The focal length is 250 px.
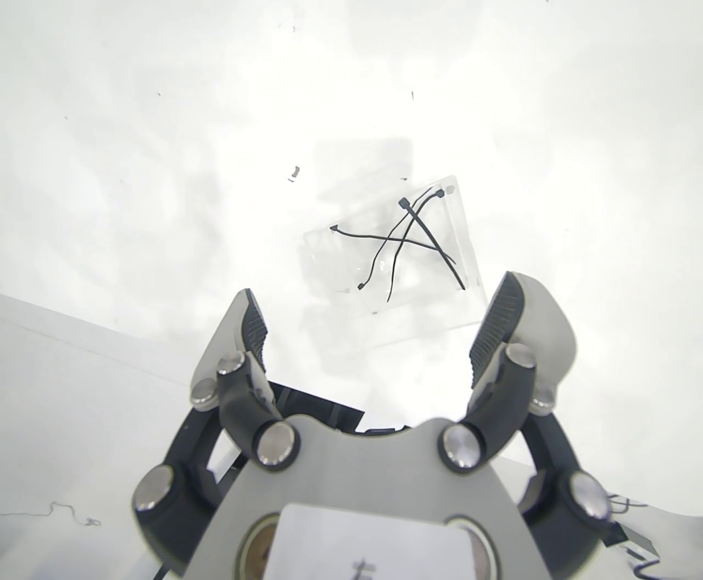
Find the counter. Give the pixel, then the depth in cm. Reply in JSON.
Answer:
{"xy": [163, 137], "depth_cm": 17.3}

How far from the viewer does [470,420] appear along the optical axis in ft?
0.210

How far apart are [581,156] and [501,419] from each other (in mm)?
169

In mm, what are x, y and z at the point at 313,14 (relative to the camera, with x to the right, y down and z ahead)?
(-33, -145, 138)

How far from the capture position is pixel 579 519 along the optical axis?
5.5cm

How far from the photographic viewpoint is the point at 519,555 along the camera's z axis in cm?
4.4

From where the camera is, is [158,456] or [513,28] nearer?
[513,28]

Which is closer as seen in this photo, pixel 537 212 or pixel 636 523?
pixel 537 212

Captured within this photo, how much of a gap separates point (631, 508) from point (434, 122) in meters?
2.226

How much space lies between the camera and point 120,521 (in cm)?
172.6

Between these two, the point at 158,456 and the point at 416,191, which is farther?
the point at 158,456

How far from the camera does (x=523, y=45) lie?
133 millimetres

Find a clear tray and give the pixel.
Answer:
(329, 259)

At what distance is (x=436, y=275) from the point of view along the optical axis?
19.3 centimetres

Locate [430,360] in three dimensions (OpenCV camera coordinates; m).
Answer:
(0.055, 0.083, 0.229)

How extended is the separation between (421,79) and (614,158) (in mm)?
126

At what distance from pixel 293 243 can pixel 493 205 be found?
151 millimetres

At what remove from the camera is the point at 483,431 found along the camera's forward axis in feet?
0.202

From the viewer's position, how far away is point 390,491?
0.051 meters
